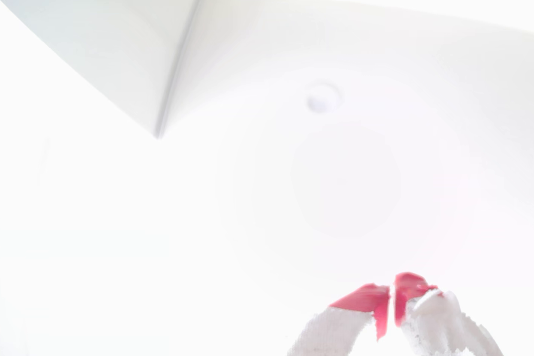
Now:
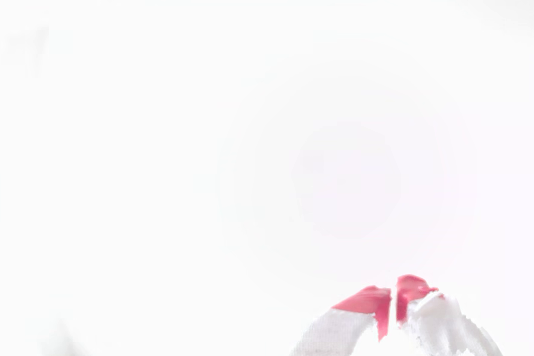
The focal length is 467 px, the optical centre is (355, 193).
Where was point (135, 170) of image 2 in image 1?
[141, 326]
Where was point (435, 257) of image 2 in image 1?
out of view
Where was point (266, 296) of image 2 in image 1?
out of view
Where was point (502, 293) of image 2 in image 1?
out of view
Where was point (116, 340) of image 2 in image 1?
out of view
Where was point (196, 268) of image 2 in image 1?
out of view
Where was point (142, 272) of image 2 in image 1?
out of view
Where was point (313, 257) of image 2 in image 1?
out of view
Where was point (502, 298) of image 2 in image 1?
out of view
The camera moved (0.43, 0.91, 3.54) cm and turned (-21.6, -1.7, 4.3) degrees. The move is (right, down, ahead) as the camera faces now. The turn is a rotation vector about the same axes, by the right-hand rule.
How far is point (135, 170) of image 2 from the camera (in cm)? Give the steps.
In image 1: (141, 326)
Lens distortion: too large to triangulate
Depth: about 29.4 cm
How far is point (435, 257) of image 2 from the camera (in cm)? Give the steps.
In image 1: out of view, so can't triangulate
Depth: about 30.0 cm
